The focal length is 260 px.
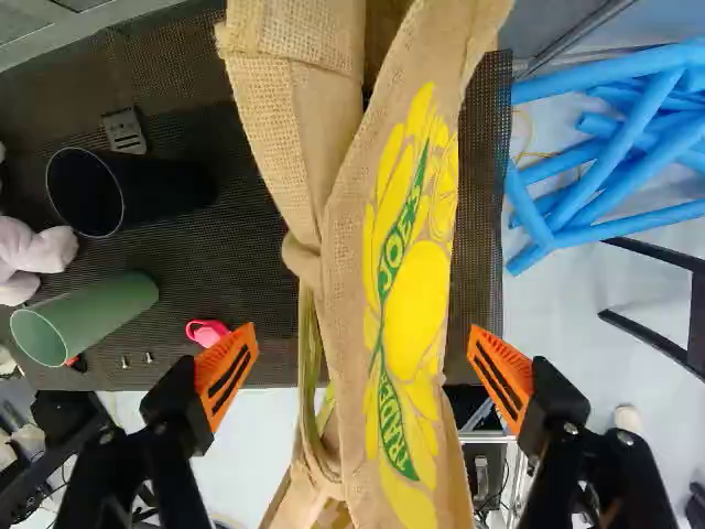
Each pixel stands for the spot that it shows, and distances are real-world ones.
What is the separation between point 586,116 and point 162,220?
1108mm

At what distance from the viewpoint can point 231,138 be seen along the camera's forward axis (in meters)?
0.375

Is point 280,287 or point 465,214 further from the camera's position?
point 280,287

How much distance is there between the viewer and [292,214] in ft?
0.421

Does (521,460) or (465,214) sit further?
(521,460)

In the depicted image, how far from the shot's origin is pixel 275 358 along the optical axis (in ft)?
1.658

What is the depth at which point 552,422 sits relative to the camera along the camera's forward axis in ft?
0.356

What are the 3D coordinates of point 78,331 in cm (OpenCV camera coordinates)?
(-37.5, 7.4, 34.0)

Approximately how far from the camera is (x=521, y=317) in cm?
112.1

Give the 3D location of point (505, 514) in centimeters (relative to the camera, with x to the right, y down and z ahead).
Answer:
(42.1, 70.4, 76.1)

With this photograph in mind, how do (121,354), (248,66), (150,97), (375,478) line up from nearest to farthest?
1. (248,66)
2. (375,478)
3. (150,97)
4. (121,354)

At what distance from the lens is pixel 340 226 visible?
4.97 inches

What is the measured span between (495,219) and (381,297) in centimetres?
26.5

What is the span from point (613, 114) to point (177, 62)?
115.3cm

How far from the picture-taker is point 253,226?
41.6cm

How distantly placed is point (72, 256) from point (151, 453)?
0.554m

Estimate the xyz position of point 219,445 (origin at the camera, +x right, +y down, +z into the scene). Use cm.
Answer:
(-85.8, 102.4, 157.3)

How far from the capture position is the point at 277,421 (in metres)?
1.455

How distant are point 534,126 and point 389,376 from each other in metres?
1.011

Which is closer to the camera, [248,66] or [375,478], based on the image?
[248,66]

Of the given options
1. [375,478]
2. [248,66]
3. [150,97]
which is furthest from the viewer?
[150,97]

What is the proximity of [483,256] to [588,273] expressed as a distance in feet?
3.137

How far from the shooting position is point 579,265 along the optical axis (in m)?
1.026
